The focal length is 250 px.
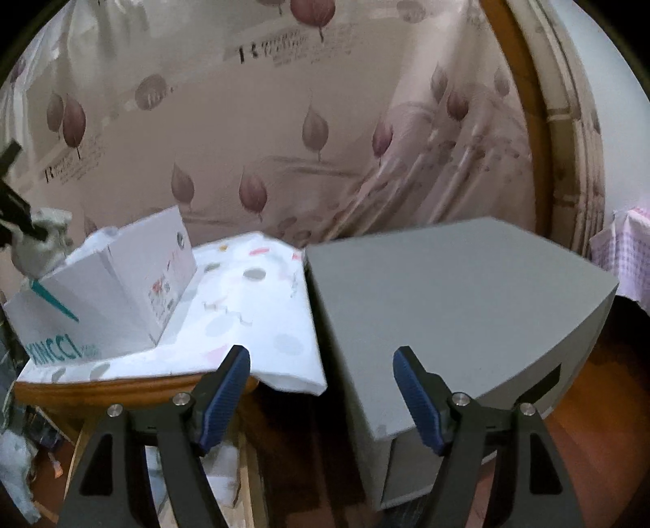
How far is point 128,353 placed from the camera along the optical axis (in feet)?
0.65

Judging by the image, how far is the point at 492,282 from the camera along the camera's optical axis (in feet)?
0.89

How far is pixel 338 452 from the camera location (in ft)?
1.70

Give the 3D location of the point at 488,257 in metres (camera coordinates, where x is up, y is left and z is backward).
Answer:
(0.036, -0.268, -0.333)

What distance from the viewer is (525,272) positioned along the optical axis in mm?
274

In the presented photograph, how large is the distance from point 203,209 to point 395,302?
434mm

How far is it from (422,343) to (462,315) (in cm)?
6.4

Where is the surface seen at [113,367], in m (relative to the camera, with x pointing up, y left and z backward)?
(-0.089, 0.211, -0.178)

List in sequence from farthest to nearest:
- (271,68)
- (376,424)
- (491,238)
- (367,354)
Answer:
(491,238) → (271,68) → (367,354) → (376,424)

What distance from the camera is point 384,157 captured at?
1.370ft

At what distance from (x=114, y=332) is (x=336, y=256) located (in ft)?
1.14

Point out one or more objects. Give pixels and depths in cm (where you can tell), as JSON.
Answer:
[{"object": "white dotted cloth", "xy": [251, 308], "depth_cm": 25.8}, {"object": "grey cabinet", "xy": [455, 308], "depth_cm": 24.3}, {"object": "held underwear", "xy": [44, 243]}, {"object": "white box", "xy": [109, 292], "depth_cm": 17.2}]

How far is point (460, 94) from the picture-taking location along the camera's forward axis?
38.5cm

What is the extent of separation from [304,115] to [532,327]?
48.5 centimetres

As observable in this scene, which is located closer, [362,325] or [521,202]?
[362,325]

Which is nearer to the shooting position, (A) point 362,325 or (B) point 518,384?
(B) point 518,384

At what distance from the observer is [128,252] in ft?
0.63

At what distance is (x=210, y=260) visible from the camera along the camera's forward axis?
42.1 cm
